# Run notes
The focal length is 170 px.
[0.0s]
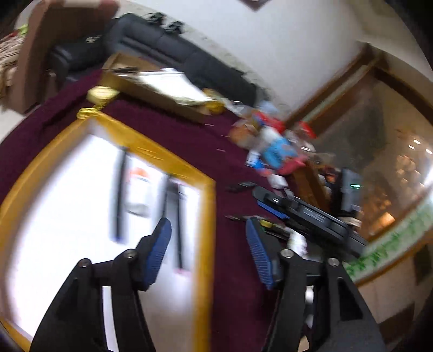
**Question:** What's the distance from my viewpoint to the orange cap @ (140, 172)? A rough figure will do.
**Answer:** 24 cm

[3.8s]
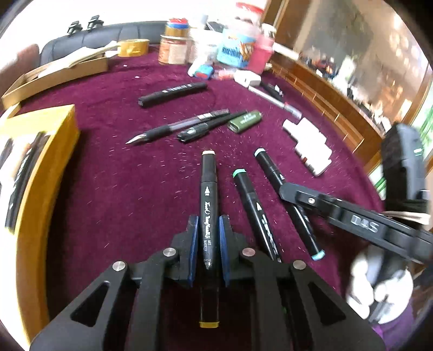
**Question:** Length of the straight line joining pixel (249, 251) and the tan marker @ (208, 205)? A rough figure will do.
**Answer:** 5 cm

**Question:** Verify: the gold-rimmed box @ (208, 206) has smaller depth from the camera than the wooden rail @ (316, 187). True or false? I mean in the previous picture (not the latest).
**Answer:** True

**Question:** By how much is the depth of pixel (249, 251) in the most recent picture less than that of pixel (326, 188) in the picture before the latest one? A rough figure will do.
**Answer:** 94 cm

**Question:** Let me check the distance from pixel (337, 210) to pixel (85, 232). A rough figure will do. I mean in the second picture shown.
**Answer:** 19 cm

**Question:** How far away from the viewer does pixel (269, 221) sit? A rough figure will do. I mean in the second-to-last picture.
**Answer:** 41 cm

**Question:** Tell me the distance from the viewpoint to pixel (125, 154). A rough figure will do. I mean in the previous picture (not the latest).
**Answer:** 23 cm

